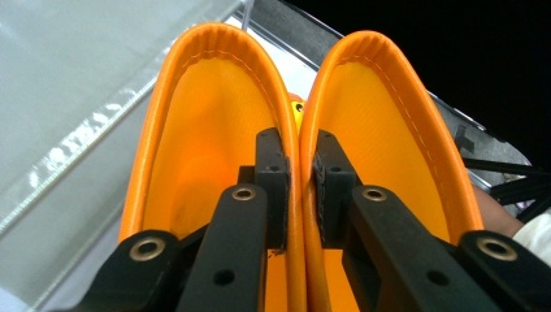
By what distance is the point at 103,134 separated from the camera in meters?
0.275

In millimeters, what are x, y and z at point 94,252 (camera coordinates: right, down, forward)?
(-248, 132, 383)

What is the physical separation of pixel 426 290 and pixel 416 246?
1.1 cm

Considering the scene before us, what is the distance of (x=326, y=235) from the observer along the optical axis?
0.086 meters

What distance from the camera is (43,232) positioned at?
376 mm

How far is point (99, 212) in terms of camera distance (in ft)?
1.315

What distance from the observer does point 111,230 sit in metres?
0.398

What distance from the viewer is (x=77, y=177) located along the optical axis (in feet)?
1.346

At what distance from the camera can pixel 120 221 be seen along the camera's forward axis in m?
0.404

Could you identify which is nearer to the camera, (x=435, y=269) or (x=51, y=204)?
(x=435, y=269)

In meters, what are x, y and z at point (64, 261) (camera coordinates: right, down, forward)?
(-0.279, 0.140, 0.369)

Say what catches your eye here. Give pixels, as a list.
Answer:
- rims [299,195]

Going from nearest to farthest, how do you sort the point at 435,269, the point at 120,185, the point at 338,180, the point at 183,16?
the point at 435,269
the point at 338,180
the point at 183,16
the point at 120,185

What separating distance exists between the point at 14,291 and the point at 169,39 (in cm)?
36.3

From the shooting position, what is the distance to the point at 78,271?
1.217ft

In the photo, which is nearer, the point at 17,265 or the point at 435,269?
the point at 435,269

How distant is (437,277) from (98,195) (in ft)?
1.511
